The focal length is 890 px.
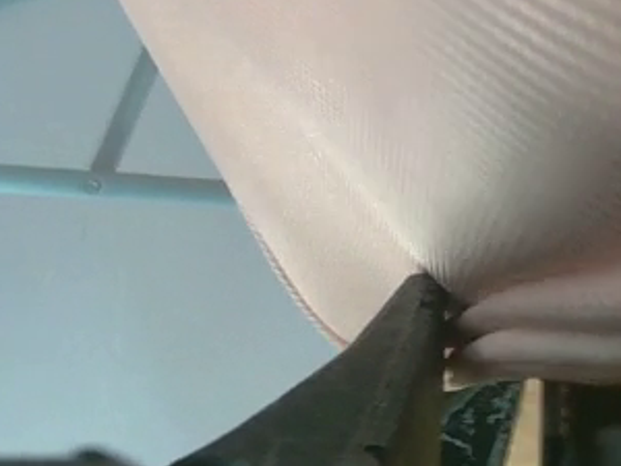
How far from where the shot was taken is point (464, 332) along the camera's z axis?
0.445 ft

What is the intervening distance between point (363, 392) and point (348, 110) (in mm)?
66

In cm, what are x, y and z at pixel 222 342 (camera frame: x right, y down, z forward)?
(-7.9, 10.5, 91.1)

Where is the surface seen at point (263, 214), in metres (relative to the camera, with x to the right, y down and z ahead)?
(-0.009, -0.004, 0.200)

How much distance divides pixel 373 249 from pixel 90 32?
13.82 inches

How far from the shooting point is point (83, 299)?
0.916 metres

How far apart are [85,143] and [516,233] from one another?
1.192 ft

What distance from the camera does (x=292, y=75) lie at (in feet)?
0.526

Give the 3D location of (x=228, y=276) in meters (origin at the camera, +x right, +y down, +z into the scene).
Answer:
(-0.075, 0.042, 0.923)

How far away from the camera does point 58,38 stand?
0.475m

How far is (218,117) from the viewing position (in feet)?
0.646

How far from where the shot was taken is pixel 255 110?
18.1cm

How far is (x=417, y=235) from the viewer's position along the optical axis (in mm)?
147

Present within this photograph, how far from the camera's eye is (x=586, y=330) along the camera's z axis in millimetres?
124

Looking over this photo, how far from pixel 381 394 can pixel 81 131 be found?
39.2 cm

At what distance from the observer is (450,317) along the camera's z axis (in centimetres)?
13.1

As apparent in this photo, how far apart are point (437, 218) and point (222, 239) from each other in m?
0.797
